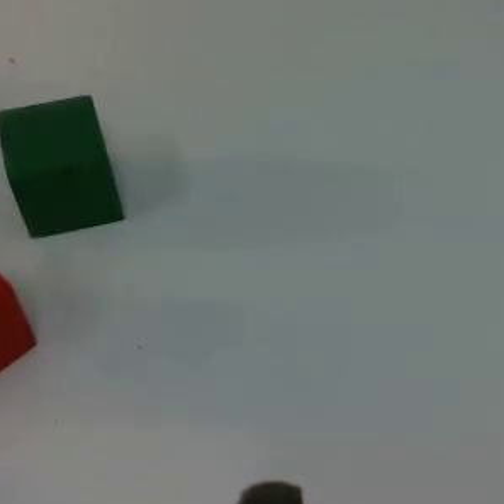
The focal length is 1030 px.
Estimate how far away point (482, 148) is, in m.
0.588
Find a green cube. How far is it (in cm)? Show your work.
Pixel: (58, 170)
Endpoints: (42, 104), (73, 229)
Apparent span = √((73 − 42)² + (229 − 104)²) = 129 px
Actual span ≈ 6.6 cm
Distance = focal length × actual span ÷ apparent span = 1030 × 6.6 ÷ 129 = 52.7 cm
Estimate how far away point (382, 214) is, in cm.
55.6
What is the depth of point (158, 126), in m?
0.595
